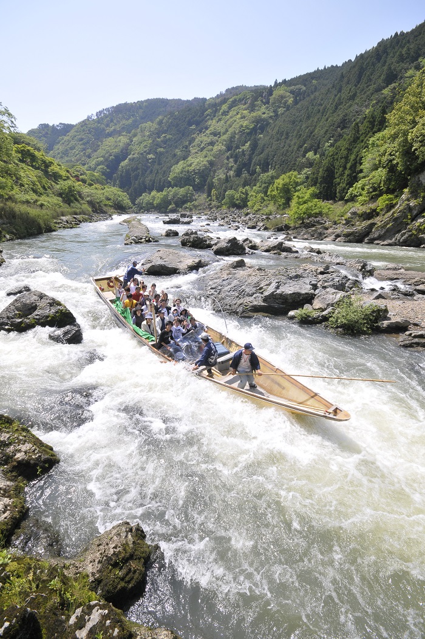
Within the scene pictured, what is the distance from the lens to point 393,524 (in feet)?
18.0

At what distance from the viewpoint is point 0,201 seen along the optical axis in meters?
30.3

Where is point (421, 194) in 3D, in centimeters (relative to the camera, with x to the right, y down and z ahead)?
(1821, -1092, 2773)

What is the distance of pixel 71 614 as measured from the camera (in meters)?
3.25

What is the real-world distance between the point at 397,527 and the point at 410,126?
36222 mm

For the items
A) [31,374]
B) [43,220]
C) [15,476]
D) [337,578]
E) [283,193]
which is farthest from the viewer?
[283,193]

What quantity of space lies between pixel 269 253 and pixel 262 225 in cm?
2324

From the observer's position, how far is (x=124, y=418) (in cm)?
811

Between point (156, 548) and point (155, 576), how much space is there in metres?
0.39

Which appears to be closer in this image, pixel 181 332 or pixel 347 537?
pixel 347 537

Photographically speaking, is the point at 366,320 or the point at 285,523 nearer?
the point at 285,523

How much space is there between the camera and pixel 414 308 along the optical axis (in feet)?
44.6

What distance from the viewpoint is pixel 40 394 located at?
8.90 metres

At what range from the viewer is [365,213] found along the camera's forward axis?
3509cm

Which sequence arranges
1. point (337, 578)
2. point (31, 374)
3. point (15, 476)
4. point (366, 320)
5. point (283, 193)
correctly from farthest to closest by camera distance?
point (283, 193) > point (366, 320) > point (31, 374) > point (15, 476) > point (337, 578)

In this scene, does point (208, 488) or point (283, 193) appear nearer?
point (208, 488)

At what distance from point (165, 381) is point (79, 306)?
816cm

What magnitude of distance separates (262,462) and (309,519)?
1447 millimetres

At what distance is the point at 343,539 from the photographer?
5.27 meters

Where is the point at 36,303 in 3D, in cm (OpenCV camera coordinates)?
(-737, -69, 1331)

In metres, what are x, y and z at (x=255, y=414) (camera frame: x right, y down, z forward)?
(1.10, 2.43, 8.14)

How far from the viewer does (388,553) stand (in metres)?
5.05

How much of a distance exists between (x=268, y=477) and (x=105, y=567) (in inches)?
134
